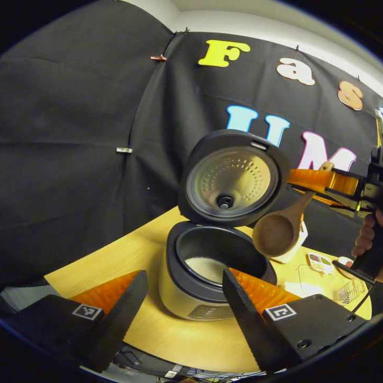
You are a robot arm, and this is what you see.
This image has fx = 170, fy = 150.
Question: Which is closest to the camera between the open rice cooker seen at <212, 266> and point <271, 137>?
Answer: the open rice cooker seen at <212, 266>

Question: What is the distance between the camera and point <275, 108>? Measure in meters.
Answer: about 0.708 m

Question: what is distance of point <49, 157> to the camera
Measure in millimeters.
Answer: about 495 mm

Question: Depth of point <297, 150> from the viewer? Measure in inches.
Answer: about 28.2 in

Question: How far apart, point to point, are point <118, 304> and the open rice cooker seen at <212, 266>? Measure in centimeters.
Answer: about 36.5 cm

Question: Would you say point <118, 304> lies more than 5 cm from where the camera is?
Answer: yes

